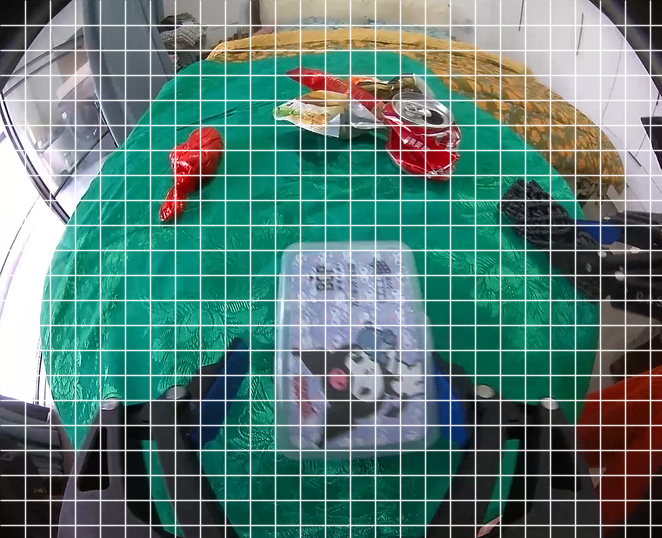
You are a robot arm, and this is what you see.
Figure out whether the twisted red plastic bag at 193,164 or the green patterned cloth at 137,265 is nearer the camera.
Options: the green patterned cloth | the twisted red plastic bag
the green patterned cloth
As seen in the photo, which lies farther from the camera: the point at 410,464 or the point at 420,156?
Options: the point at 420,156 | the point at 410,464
the point at 420,156
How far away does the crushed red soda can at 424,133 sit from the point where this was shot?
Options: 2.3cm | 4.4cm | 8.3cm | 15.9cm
15.9cm
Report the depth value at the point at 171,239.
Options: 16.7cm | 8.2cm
16.7cm
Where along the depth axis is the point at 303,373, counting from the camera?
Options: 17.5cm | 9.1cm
9.1cm
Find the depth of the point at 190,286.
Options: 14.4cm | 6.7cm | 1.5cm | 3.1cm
14.4cm
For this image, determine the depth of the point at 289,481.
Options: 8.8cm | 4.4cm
8.8cm
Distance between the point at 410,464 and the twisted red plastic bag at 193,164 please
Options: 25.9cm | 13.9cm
25.9cm
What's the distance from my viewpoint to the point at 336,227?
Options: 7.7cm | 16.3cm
16.3cm
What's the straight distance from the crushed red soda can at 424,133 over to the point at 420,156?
2.0cm.
